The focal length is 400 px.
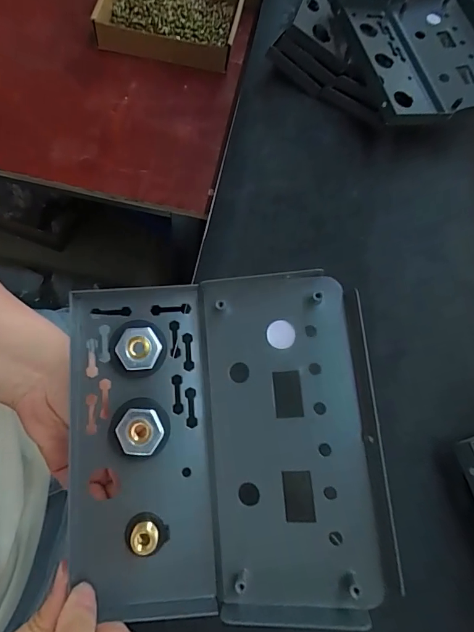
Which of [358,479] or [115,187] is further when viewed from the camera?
[115,187]

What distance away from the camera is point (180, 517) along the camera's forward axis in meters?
0.217

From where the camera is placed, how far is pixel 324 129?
1.357 ft

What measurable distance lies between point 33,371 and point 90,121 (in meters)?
0.328

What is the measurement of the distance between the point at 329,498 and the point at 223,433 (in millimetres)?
59

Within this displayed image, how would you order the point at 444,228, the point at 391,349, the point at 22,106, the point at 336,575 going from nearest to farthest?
the point at 336,575
the point at 391,349
the point at 444,228
the point at 22,106

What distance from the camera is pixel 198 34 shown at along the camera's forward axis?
48.5 cm

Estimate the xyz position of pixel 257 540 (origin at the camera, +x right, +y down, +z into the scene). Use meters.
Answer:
(0.009, 0.109, 0.208)

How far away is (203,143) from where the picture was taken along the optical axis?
45.2cm

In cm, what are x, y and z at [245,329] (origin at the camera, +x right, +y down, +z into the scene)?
(0.4, 0.7, 22.2)

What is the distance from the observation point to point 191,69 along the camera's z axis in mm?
480

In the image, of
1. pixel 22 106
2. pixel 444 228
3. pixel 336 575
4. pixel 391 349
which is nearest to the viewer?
pixel 336 575

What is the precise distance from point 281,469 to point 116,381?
9.7 centimetres

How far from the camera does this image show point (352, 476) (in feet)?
0.679

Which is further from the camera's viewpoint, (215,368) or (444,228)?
(444,228)

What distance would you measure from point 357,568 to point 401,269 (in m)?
0.254

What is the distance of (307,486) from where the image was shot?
209mm

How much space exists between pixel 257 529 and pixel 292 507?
0.021m

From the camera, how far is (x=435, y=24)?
0.432 metres

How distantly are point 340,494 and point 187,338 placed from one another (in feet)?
0.355

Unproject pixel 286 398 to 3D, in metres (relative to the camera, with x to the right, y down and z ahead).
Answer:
(0.025, 0.042, 0.215)

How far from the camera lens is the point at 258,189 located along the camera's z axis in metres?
0.380
